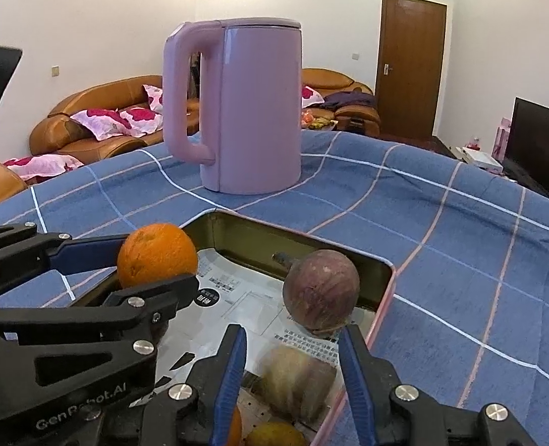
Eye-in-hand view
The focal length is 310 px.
Pick the nearer of pixel column 524, row 375 and pixel column 404, row 123.

pixel column 524, row 375

camera to pixel column 453, row 74 distance pls

123.3 in

whether pixel column 502, row 303 is farther from the viewer than pixel column 347, row 193

no

Relative to the camera, is pixel column 210, row 229 nearer than pixel column 139, row 120?

yes

I want to know how far pixel column 453, row 74 is from pixel column 404, row 123.

40.8 in

